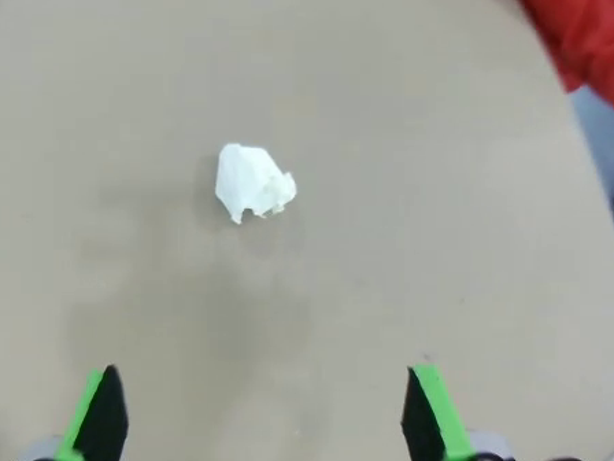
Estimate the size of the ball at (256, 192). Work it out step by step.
Real size ≈ 5.5 cm
Endpoints: (218, 156), (278, 213)
Apparent size = √((278 − 218)² + (213 − 156)²) = 83 px
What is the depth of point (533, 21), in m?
0.419
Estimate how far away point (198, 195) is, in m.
0.330
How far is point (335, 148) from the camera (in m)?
0.353
